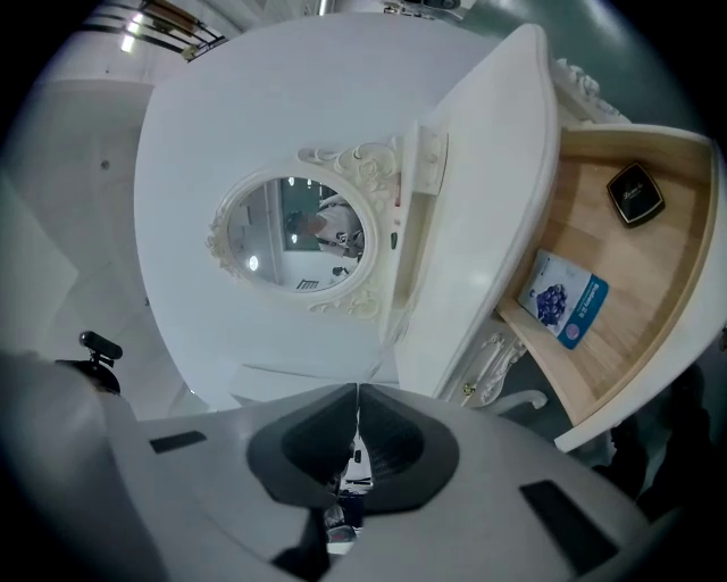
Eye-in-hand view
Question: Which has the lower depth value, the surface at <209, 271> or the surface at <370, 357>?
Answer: The surface at <209, 271>.

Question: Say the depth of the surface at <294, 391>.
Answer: 43.3 inches.

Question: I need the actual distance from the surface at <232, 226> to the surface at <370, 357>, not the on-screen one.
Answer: 39.8 inches.

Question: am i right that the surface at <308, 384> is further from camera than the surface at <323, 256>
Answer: Yep.

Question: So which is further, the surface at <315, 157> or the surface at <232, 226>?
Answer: The surface at <232, 226>.

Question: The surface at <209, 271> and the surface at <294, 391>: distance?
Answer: 37.2 inches.

